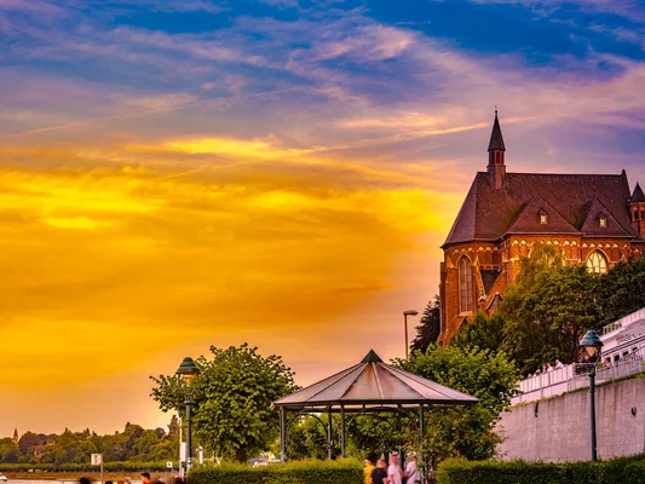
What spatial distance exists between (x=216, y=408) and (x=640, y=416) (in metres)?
18.3

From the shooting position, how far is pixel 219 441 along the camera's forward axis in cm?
5731

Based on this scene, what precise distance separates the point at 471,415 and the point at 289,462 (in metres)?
11.3

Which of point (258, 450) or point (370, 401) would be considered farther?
point (258, 450)

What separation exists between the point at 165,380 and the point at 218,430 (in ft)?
16.4

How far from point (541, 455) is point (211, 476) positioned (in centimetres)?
3389

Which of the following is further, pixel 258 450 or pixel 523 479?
pixel 258 450

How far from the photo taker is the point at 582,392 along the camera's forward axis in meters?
62.9

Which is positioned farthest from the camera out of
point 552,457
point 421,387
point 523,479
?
point 552,457

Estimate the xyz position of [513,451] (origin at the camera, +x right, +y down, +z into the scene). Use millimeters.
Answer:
(11498, 12627, 77744)

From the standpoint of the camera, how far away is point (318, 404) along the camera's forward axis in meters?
41.3

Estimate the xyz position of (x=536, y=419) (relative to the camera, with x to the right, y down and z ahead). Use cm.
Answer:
(1209, 1001, 7299)

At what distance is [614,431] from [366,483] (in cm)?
2499

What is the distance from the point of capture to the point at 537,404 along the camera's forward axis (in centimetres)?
7305

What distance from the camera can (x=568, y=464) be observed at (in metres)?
34.0

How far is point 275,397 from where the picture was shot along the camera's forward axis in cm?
5786

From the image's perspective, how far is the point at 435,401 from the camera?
40.5 m

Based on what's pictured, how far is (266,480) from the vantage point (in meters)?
39.3

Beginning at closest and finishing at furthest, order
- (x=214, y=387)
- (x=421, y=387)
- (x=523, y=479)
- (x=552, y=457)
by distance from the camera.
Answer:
(x=523, y=479)
(x=421, y=387)
(x=214, y=387)
(x=552, y=457)

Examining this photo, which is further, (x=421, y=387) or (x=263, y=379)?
(x=263, y=379)

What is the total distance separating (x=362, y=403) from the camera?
4068cm

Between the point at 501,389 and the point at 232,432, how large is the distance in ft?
40.4

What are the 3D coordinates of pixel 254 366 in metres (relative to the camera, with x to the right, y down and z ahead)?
(-3.06, 5.60, 58.43)
